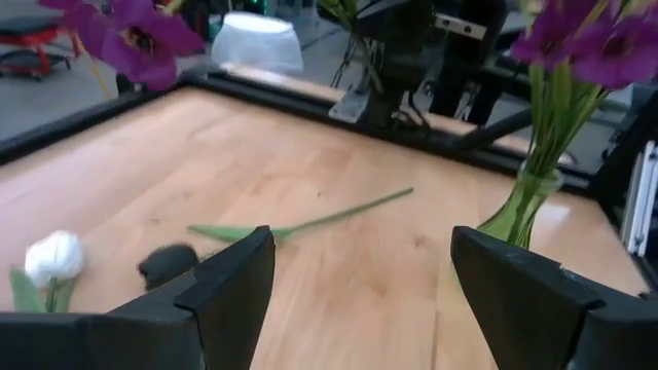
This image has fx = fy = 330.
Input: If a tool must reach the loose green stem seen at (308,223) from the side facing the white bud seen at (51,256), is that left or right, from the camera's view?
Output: left
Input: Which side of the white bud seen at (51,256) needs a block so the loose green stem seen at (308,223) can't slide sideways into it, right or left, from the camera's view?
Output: right
